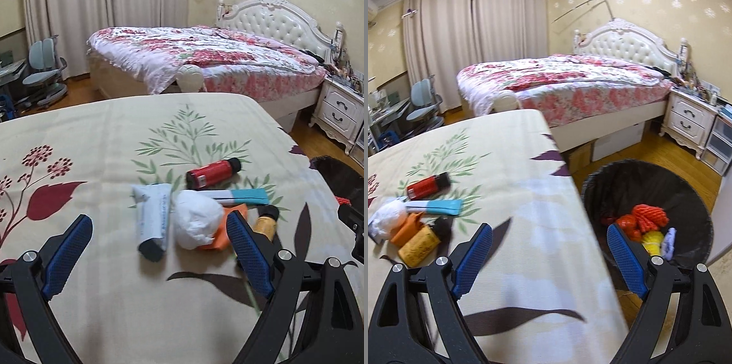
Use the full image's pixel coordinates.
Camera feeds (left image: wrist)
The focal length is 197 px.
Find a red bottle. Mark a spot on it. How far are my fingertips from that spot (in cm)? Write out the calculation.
Where the fingertips would meet: at (156, 214), depth ≈ 13.1 cm
Red bottle: at (211, 169), depth ≈ 21.1 cm
Ahead = object depth − fingertip depth = 21.1 − 13.1 = 8.0 cm
Right of the fingertips ≈ 6.0 cm
Down from the fingertips ≈ -2.8 cm
Total distance = √(ahead² + right² + down²) = √(8.0² + 6.0² + (-2.8)²) = 10.4 cm
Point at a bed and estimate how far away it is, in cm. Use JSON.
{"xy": [203, 57], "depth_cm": 67.5}
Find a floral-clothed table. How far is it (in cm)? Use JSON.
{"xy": [92, 146], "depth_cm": 28.6}
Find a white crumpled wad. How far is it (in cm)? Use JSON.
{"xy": [195, 220], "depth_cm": 14.5}
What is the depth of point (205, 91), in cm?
65.1
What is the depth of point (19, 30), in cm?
166.2
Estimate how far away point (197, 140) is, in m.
0.289
